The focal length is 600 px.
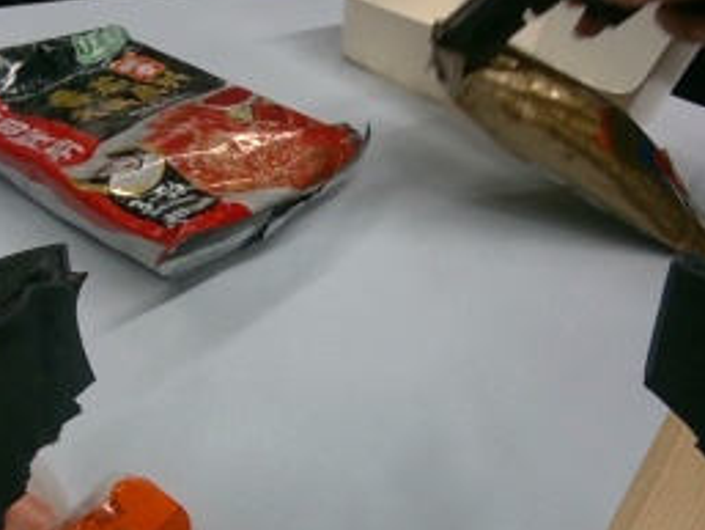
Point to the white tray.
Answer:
(412,4)

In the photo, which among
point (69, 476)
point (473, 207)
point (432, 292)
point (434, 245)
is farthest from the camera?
point (473, 207)

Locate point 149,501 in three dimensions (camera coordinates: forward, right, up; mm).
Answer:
(154, -53, -62)

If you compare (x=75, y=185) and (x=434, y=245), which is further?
(x=434, y=245)

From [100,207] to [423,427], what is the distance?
0.140 meters

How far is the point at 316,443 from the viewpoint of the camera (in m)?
0.193

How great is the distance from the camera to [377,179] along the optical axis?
1.085 feet

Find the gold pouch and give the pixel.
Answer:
[580,144]

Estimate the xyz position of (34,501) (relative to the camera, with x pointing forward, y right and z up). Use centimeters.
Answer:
(15.6, -8.7, -6.4)

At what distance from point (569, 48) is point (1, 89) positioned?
40.3cm

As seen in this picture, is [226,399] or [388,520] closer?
[388,520]

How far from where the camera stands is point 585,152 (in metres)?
0.298

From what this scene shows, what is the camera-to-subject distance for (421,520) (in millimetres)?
180

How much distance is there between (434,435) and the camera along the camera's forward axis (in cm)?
20.5

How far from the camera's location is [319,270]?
0.855 feet

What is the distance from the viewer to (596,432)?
0.221 m

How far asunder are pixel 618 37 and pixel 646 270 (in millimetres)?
226

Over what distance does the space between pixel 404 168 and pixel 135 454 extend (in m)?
0.226

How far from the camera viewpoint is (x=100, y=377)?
0.638ft
